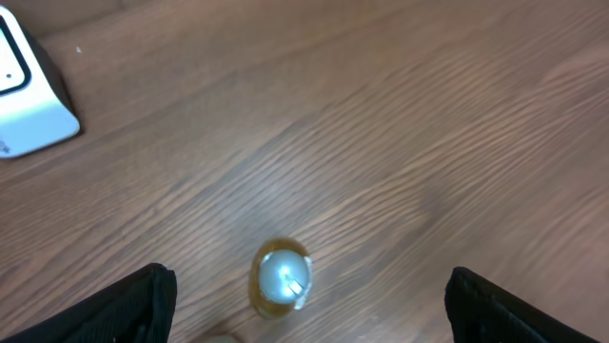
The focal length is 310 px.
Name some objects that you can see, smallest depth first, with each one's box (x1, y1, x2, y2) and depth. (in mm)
silver metal ball: [259, 250, 312, 304]; 182 mm
white electronic device: [0, 6, 80, 158]; 304 mm

